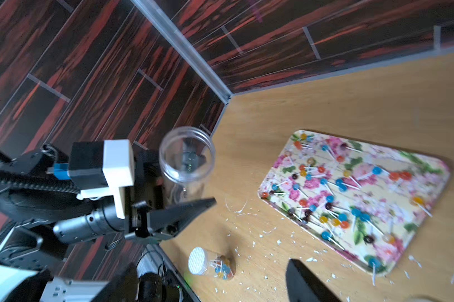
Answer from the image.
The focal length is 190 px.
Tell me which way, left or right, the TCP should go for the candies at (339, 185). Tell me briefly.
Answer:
Right.
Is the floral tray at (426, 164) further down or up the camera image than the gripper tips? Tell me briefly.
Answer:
The floral tray at (426, 164) is further up in the camera image.
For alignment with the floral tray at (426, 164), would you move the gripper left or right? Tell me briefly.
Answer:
right
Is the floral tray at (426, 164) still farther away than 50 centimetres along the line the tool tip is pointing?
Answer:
No.
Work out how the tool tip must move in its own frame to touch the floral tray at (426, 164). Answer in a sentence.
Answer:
Shift 37.3 centimetres right, 5.5 centimetres down and 22.8 centimetres forward.
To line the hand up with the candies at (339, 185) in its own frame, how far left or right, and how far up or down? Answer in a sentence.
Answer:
The alignment correction needed for the candies at (339, 185) in the gripper's frame is 27.4 centimetres right and 12.4 centimetres down.
